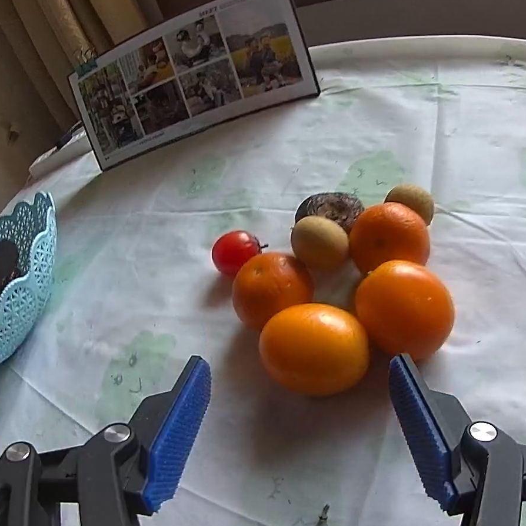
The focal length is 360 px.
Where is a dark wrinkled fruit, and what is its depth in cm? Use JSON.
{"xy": [340, 207], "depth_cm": 19.4}
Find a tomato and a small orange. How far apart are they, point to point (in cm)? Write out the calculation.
Tomato: pixel (236, 247), depth ≈ 19.9 cm
Small orange: pixel (402, 303), depth ≈ 13.2 cm
Offset across the image ≈ 7.8 cm
Depth offset = 19.9 - 13.2 = 6.7 cm
Straight-line distance = √(offset across the image² + depth offset²) = √(7.8² + 6.7²) = 10.3 cm
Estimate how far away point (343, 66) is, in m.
0.389
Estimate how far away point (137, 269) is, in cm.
24.7
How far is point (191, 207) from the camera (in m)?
0.277
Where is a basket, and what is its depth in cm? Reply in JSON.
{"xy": [0, 327], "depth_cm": 18.5}
